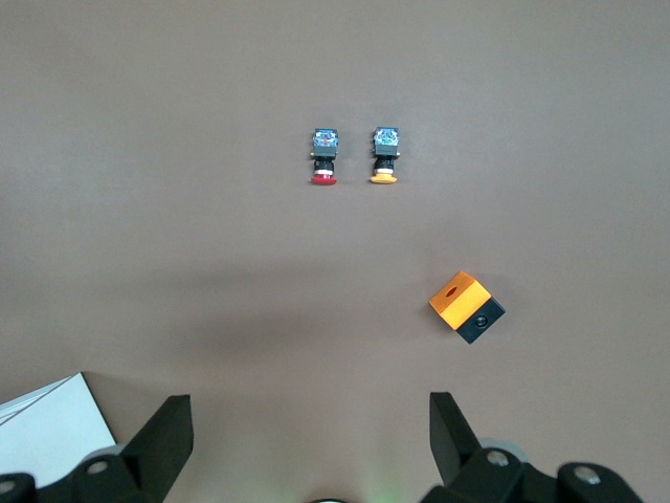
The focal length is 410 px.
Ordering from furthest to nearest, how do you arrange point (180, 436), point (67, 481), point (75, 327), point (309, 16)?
point (75, 327) → point (309, 16) → point (180, 436) → point (67, 481)

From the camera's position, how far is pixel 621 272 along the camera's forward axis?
25.19 inches

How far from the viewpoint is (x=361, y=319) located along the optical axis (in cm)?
65.5

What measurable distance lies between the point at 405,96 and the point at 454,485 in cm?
58.7

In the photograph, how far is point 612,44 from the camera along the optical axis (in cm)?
58.9

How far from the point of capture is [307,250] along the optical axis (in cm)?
63.8

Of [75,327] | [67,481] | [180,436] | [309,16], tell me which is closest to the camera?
[67,481]

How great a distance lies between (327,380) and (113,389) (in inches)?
14.08

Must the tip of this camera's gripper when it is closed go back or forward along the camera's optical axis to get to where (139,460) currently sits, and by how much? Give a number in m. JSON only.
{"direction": "back", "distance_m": 0.050}

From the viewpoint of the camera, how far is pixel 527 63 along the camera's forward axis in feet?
1.947

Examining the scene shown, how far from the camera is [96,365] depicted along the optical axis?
665 millimetres

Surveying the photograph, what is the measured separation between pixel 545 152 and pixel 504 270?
7.53 inches

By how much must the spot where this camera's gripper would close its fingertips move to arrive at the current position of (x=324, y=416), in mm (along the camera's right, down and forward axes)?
(-12, 215, 517)

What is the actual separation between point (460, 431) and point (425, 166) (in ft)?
1.770

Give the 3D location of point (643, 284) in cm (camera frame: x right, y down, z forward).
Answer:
(49.0, 5.0, 64.2)

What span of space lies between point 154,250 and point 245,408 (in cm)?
29.9

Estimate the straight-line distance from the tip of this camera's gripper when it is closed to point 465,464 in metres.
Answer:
0.069

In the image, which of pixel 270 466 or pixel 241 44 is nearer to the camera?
pixel 241 44

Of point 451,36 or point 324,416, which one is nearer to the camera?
point 451,36

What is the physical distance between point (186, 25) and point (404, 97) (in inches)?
13.22

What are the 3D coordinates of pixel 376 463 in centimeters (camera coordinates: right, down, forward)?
(6.7, 36.3, 69.4)

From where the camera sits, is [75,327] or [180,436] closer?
[180,436]

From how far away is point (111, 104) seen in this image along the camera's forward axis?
604mm

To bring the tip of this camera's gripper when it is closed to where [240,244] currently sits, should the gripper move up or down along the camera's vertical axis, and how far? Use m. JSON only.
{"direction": "up", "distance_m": 0.073}

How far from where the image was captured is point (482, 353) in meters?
0.662

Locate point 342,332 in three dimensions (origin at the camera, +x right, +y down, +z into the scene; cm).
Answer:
(0.9, 12.9, 65.8)

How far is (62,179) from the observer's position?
62.0 cm
